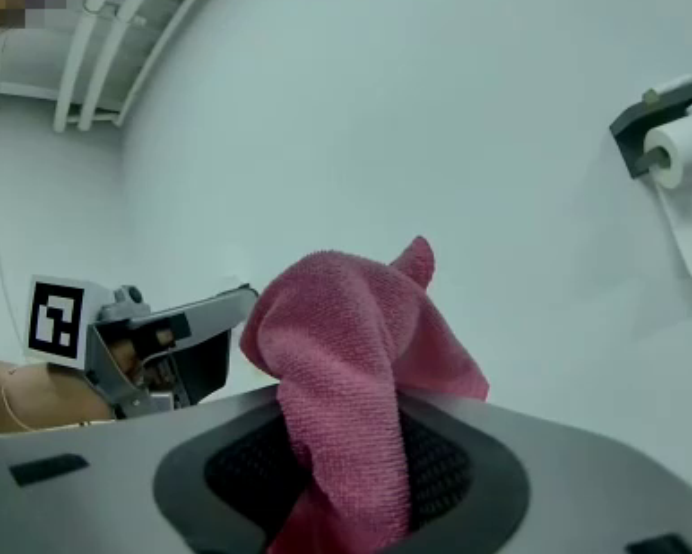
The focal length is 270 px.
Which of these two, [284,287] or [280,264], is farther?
[280,264]

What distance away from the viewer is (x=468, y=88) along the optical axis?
1.391 feet

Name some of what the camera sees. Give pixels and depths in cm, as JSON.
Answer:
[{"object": "pink cloth", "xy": [348, 415], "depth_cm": 7.7}]

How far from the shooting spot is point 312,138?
0.635m

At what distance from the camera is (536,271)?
1.388 ft

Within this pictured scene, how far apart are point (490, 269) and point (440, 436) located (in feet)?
1.541

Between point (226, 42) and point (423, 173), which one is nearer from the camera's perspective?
point (423, 173)

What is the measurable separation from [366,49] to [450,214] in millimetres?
449

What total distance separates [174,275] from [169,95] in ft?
3.032

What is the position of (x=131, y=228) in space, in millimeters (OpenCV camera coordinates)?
(-1402, -287, 1478)

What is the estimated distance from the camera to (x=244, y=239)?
0.828 meters

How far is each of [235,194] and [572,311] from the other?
0.939m

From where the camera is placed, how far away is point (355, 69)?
1.769 ft

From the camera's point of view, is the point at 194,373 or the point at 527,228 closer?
the point at 194,373

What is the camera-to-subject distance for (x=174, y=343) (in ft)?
0.610

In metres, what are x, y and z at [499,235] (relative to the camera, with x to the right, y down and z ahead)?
(0.279, -0.071, 0.450)

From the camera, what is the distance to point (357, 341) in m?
0.087

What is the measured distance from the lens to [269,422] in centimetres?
7.5
